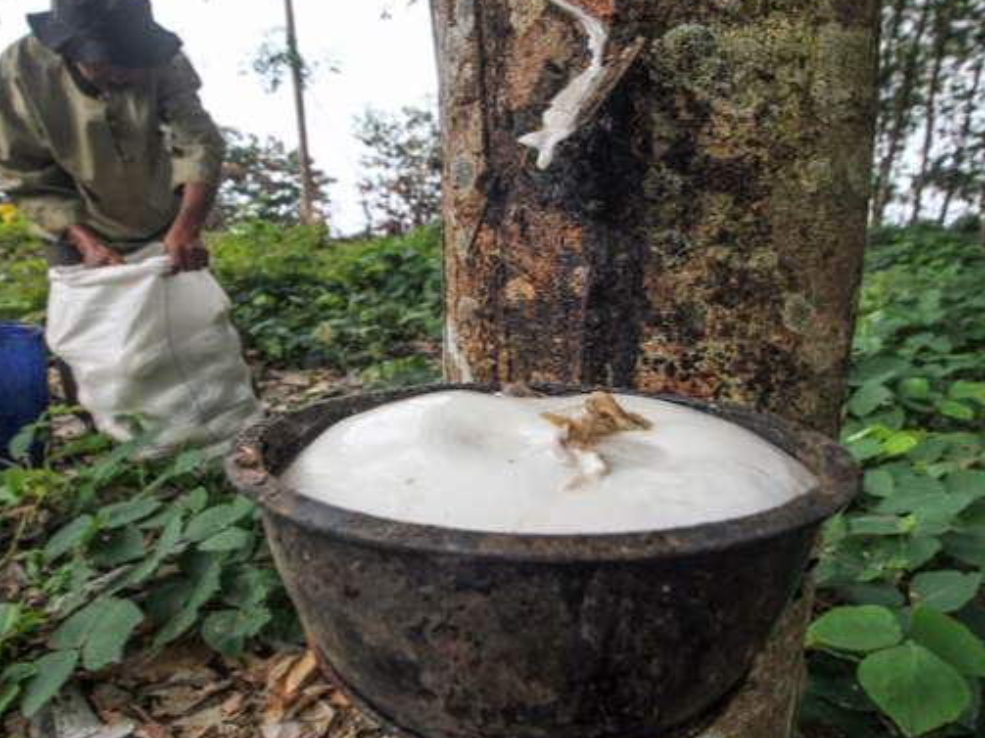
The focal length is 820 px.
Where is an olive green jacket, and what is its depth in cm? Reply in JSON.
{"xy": [96, 145], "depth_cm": 196.1}
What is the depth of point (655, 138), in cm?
101.1
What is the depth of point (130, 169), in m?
2.03
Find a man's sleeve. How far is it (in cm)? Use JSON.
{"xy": [28, 161], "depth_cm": 196.7}
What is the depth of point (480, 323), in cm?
114.0
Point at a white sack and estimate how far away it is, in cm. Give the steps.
Position in the image: (141, 351)
Opposite edges: (51, 269), (241, 429)
Size in pixels = sqrt((241 - 51)^2 + (429 - 269)^2) = 248 px
Real size ≈ 58.3 cm
Depth = focal length * real size / size in pixels = 820 * 58.3 / 248 = 192.8 cm
